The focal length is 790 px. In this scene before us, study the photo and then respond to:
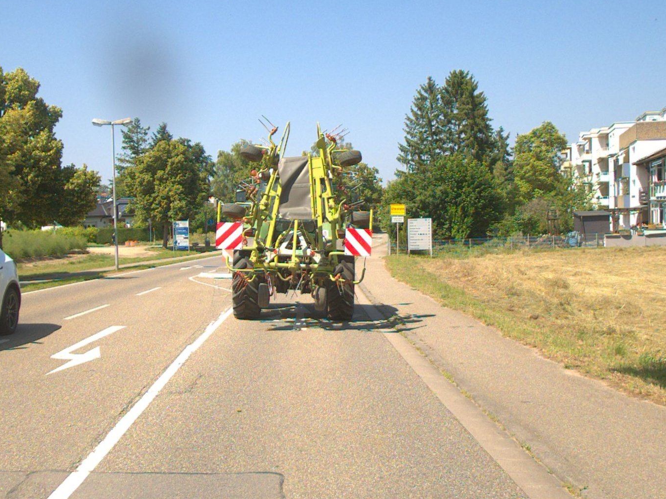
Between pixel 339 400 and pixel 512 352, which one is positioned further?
pixel 512 352

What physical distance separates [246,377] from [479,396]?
2599 millimetres

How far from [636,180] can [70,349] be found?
63997 mm

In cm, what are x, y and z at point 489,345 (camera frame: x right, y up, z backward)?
(216, -127, -1119)

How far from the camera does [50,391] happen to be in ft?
26.0

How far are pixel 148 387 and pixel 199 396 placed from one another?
758 millimetres

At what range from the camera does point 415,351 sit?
36.7 ft

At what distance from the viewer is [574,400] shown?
7.50 meters

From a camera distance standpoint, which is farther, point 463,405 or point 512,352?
point 512,352

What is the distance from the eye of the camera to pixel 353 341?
39.6ft

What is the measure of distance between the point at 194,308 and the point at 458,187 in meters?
39.1

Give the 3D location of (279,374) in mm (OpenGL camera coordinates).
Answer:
(-611, -1365, -9112)

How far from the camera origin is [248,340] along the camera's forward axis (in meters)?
12.0

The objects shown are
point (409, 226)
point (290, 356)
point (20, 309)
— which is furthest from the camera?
point (409, 226)

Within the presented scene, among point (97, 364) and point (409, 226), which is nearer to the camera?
point (97, 364)

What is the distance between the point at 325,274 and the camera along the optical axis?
42.7 ft

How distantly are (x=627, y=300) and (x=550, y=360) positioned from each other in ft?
50.8

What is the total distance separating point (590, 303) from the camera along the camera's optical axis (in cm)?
2130

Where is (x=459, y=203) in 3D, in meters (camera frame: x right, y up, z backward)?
(8.41, 2.95, -53.59)

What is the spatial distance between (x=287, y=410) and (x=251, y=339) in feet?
16.7

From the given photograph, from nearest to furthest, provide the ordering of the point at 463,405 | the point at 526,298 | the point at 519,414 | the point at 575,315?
the point at 519,414 < the point at 463,405 < the point at 575,315 < the point at 526,298

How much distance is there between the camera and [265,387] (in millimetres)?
8240

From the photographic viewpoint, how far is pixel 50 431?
20.6 ft
